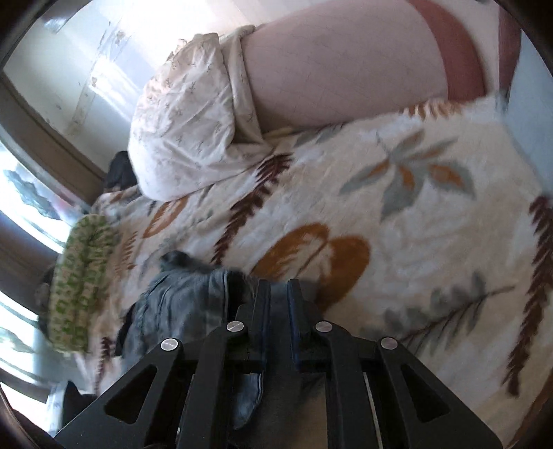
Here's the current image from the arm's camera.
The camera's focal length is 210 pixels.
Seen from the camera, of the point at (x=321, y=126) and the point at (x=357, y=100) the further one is the point at (x=321, y=126).
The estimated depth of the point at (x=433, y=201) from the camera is 0.174 meters.
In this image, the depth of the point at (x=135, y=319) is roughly 0.185 meters.
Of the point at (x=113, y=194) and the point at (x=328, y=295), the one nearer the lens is the point at (x=328, y=295).
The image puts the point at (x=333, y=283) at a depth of 0.195 meters.
